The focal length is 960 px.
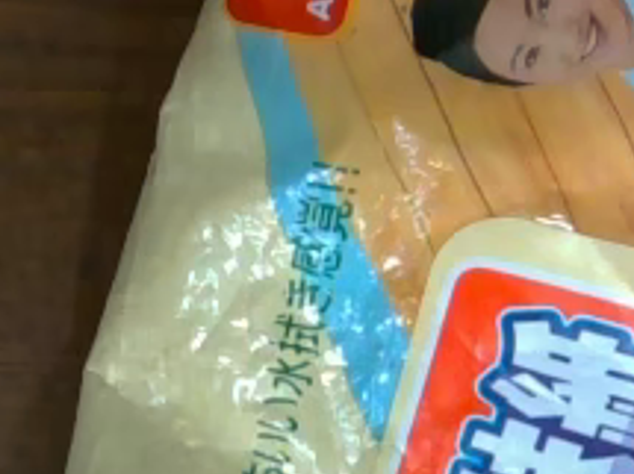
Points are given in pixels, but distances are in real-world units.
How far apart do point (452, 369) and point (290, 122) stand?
0.041 m

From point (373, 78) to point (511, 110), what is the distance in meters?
0.018

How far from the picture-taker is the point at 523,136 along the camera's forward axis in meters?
0.132

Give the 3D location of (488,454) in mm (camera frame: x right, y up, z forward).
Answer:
(24, -31, 139)

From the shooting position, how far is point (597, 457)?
0.137 metres

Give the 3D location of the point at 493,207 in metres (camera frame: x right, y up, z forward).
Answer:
(0.023, 0.004, 0.134)

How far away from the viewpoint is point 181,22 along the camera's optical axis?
0.516 feet

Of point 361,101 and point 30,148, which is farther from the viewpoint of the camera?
point 30,148

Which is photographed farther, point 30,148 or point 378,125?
point 30,148

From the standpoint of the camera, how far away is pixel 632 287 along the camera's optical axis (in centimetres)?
13.6

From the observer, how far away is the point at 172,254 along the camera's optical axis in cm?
13.7

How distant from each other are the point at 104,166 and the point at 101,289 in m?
0.021

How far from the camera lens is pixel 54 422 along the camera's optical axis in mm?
166

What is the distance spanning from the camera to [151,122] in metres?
0.159

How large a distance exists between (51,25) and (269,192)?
0.164 ft

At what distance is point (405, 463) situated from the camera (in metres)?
0.141

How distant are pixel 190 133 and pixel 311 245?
23 millimetres

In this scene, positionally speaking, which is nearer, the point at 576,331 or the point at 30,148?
the point at 576,331

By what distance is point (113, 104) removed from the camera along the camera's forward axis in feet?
0.518

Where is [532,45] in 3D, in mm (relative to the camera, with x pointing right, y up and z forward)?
(27, 24, 132)

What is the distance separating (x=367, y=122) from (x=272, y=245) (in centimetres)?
2.1
